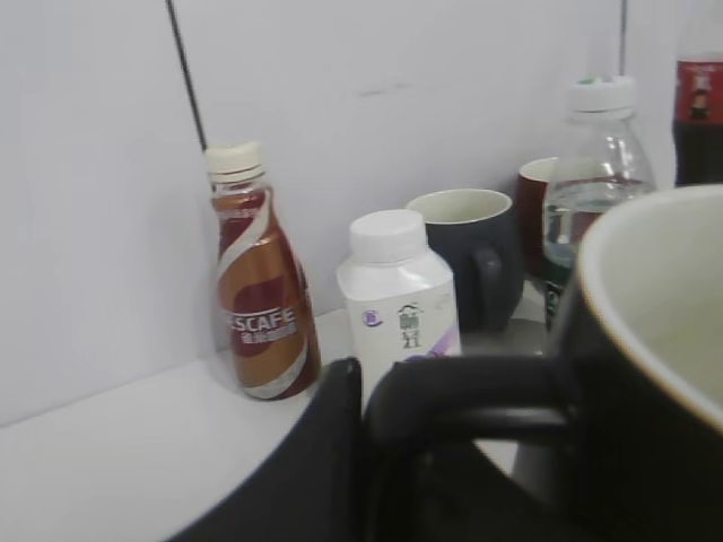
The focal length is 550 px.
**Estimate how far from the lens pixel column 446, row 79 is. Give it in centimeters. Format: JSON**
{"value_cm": 45.4}

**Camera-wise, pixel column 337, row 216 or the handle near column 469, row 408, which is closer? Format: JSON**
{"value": "handle near column 469, row 408"}

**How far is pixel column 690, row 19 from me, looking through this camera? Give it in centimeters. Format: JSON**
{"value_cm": 54.2}

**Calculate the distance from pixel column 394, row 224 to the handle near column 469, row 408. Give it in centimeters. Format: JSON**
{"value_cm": 20.2}

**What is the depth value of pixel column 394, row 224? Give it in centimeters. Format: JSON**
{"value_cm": 27.9}

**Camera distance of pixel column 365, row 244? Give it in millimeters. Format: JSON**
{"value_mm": 274}

